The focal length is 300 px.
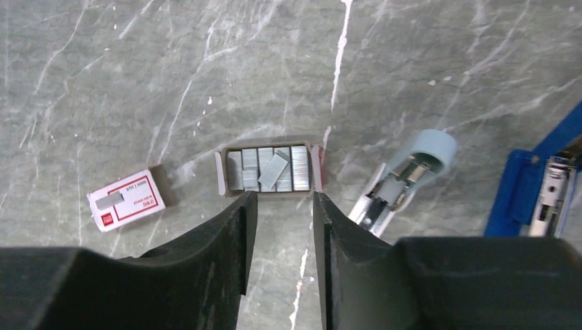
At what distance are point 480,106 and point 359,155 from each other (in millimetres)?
92

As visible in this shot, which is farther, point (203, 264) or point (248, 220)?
point (248, 220)

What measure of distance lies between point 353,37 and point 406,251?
217 millimetres

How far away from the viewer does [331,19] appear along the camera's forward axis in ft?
0.743

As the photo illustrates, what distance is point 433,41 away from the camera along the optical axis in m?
0.214

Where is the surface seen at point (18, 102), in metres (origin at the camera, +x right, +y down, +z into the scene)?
(-0.268, -0.059, 0.283)

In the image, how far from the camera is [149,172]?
0.243m

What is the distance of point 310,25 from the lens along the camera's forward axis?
229mm

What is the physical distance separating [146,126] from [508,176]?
28.8 cm

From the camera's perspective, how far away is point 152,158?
261 mm

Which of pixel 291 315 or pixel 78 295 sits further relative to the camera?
pixel 291 315

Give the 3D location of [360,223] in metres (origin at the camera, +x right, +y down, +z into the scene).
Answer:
(0.049, 0.045, 0.226)

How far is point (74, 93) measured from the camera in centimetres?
27.2

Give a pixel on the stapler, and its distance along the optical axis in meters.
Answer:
(532, 189), 0.186 meters

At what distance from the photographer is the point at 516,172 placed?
0.663 ft

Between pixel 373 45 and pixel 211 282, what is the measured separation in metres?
0.203

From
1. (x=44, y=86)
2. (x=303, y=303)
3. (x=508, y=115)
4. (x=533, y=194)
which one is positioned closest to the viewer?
(x=533, y=194)

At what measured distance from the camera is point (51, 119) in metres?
0.278

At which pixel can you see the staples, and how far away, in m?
(269, 169), 0.231 m
